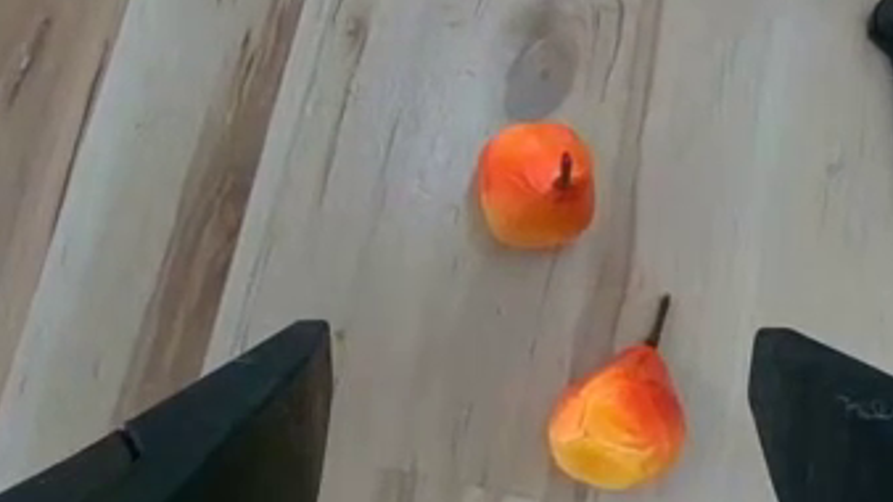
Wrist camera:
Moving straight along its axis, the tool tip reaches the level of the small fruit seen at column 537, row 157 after 10 cm.
